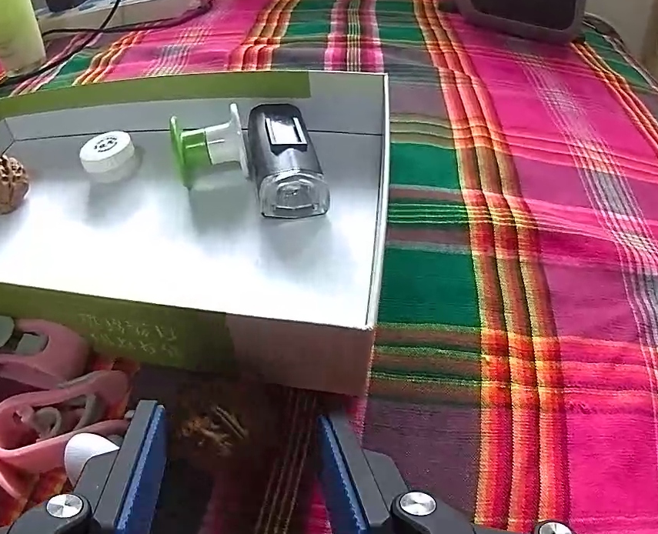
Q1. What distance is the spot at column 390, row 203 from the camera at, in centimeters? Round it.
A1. 20 cm

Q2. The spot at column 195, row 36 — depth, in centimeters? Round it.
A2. 36 cm

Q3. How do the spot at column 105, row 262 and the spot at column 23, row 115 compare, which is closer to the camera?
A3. the spot at column 105, row 262

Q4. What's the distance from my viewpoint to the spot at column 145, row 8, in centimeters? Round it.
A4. 40 cm

